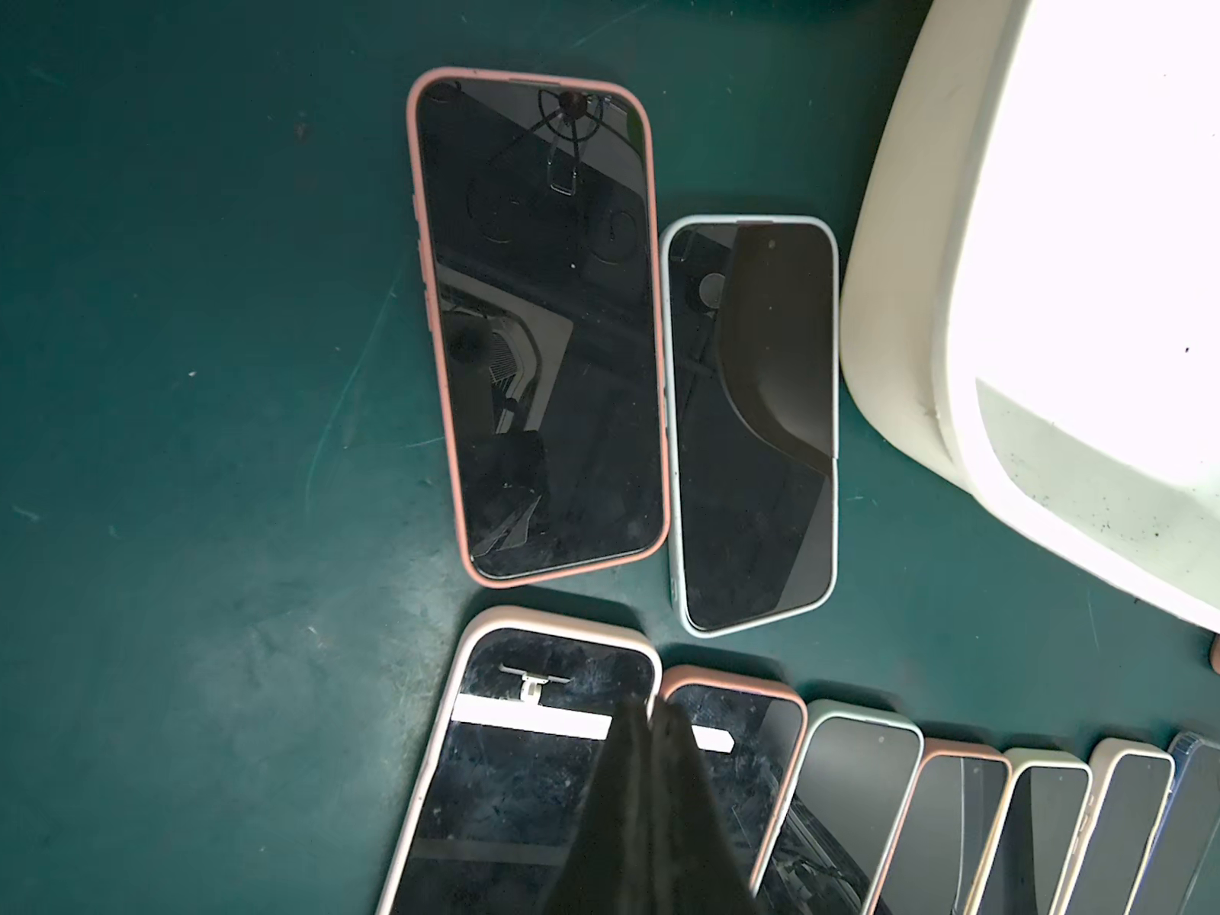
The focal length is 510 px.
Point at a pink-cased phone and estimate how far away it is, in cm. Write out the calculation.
Pixel: (538, 333)
Edges: (430, 331), (659, 311)
Size in the image = √((659 - 430)² + (331 - 311)²) = 230 px
True size ≈ 7.5 cm
Depth = focal length · true size / size in the image = 510 · 7.5 / 230 = 16.6 cm
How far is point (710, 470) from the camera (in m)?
0.20
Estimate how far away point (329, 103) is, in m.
0.14
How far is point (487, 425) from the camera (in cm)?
16.7
